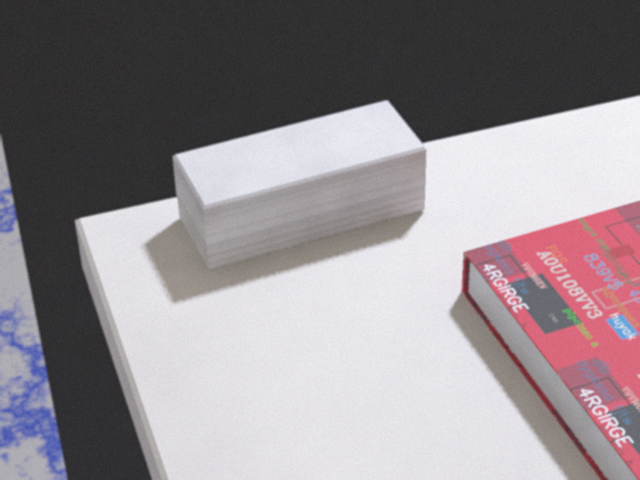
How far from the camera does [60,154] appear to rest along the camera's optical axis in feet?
2.958

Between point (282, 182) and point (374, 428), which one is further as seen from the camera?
point (282, 182)

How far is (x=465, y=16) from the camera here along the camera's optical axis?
0.936m

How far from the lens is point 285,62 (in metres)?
0.914

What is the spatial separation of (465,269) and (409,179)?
54mm

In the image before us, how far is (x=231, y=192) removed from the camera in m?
0.588

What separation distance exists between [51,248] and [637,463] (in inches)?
20.94

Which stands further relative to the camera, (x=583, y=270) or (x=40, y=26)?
(x=40, y=26)

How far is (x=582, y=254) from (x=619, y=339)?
0.048 metres

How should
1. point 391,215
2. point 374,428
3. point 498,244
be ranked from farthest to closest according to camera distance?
point 391,215
point 498,244
point 374,428

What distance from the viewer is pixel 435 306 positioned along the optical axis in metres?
0.584

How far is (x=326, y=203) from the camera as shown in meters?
0.605

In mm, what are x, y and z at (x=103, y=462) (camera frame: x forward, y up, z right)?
(1075, -160, -155)

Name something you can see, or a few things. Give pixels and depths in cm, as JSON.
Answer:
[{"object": "block", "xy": [299, 183], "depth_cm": 59.3}]

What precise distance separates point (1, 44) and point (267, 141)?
287 mm

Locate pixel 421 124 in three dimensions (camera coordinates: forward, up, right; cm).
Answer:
(97.8, 7.6, 6.6)

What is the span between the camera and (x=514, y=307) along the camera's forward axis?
1.807 ft

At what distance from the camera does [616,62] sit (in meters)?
1.000
